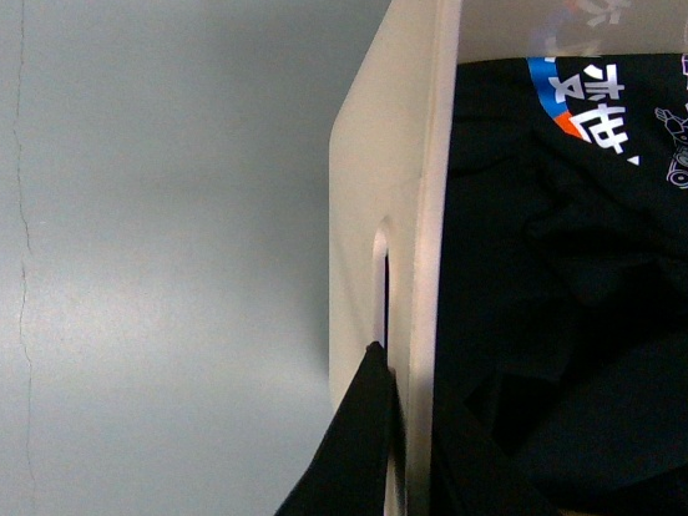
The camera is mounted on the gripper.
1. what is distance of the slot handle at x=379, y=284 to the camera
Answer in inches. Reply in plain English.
Looks like 4.4 inches.
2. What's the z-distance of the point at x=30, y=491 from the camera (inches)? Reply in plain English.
The camera is 12.8 inches from the point at x=30, y=491.
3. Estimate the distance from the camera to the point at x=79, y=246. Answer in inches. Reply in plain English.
About 12.6 inches.
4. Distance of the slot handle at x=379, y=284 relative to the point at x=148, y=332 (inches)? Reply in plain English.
About 10.2 inches apart.
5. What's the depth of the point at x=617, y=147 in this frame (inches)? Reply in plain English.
Looks like 11.1 inches.
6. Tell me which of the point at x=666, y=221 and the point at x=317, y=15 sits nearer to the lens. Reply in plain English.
It looks like the point at x=666, y=221 is nearer.
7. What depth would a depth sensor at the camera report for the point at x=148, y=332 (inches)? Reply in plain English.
12.9 inches or so.
